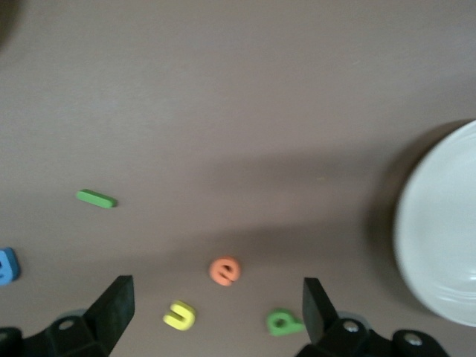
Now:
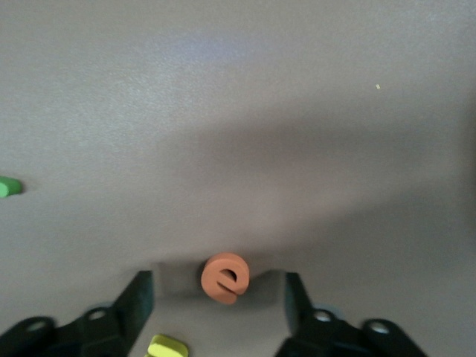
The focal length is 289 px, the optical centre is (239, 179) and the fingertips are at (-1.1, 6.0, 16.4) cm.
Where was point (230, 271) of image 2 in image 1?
[228, 266]
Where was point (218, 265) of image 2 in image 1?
[219, 262]
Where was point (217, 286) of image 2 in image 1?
[219, 274]
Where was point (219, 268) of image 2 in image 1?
[220, 264]
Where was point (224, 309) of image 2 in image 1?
[223, 288]
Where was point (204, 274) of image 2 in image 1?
[212, 266]
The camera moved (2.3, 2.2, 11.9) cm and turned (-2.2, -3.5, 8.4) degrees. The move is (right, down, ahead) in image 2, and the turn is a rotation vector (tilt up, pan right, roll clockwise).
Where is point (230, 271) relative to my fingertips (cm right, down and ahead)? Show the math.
Same point in image 1: (228, 266)
Lens distortion: small
Without the rotation = (228, 266) rotated by (2.2, 3.5, -8.4) degrees = (258, 254)
Shift in x = 258 - 230 = 28 px
Pixels from centre = 258 - 239 = 19 px
Depth = (focal length · move right - pixels from centre · move ahead) / shift = (289 · 2.3 - 19 · 11.9) / 28 = (664.7 - 226.1) / 28 = 438.6 / 28 = 15.7 cm
Right of the camera = (x - centre x) · depth / focal length = (230 - 239) · 15.7 / 289 = -0.5 cm
Down from the camera = (y - centre y) · depth / focal length = (271 - 179) · 15.7 / 289 = 5.0 cm
From the fingertips = (right, down, depth) - fingertips = (-0.5, 5.0, 15.7) - (-1.1, 6.0, 16.4) = (0.6, -1.0, -0.7) cm
Would closing now pinch that exact spot? maybe
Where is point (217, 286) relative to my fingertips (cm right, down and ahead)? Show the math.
Same point in image 1: (219, 274)
Lens distortion: small
Without the rotation = (219, 274) rotated by (2.2, 3.5, -8.4) degrees = (250, 262)
Shift in x = 250 - 217 = 33 px
Pixels from centre = 250 - 239 = 11 px
Depth = (focal length · move right - pixels from centre · move ahead) / shift = (289 · 2.3 - 11 · 11.9) / 33 = (664.7 - 130.9) / 33 = 533.8 / 33 = 16.2 cm
Right of the camera = (x - centre x) · depth / focal length = (217 - 239) · 16.2 / 289 = -1.2 cm
Down from the camera = (y - centre y) · depth / focal length = (286 - 179) · 16.2 / 289 = 6.0 cm
From the fingertips = (right, down, depth) - fingertips = (-1.2, 6.0, 16.2) - (-1.1, 6.0, 16.4) = (-0.1, 0.0, -0.2) cm
Would closing now pinch that exact spot? yes
